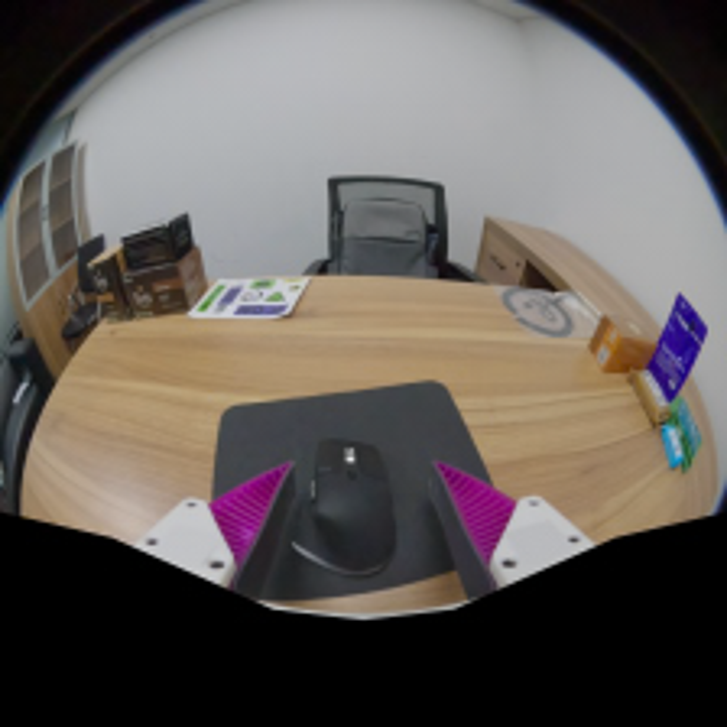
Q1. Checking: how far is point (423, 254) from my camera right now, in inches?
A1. 33.8 inches.

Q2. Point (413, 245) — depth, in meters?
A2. 0.842 meters.

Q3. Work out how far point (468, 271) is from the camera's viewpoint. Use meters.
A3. 0.932 meters.

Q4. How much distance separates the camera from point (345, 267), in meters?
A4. 0.827 meters.

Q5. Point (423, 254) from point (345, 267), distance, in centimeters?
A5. 25.7 centimeters.

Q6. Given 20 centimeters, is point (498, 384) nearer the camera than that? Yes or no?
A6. No.

